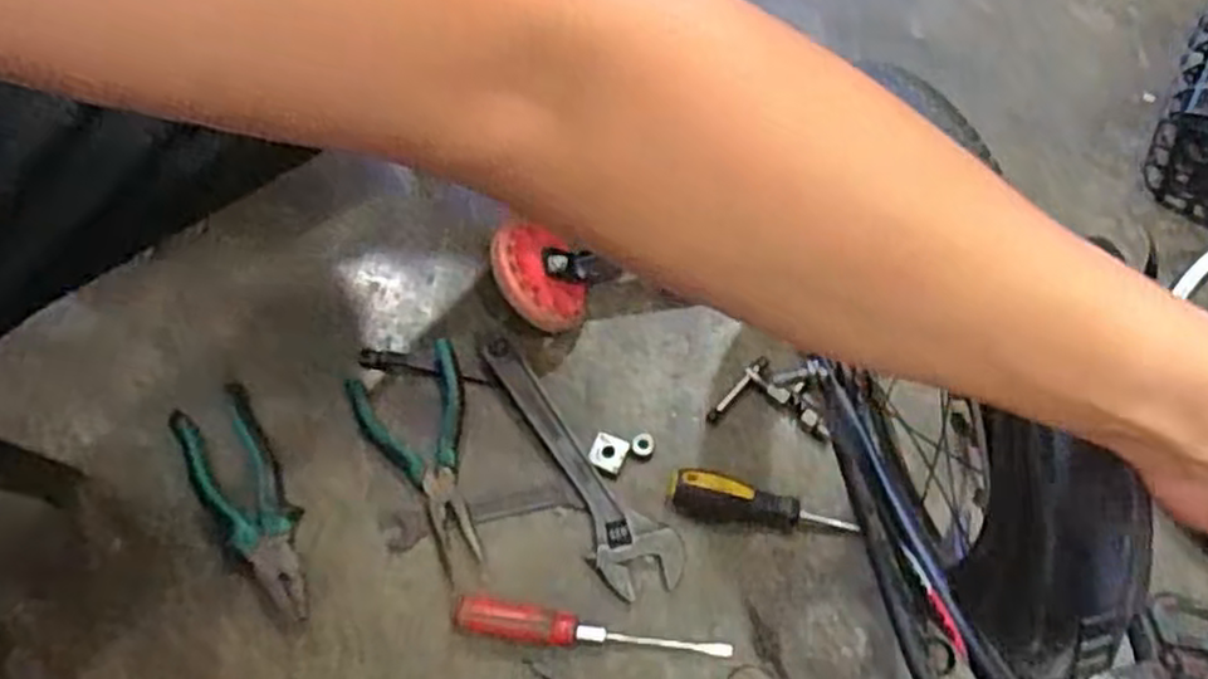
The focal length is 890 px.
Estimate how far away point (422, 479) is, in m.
0.70
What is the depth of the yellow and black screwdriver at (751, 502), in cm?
70.7
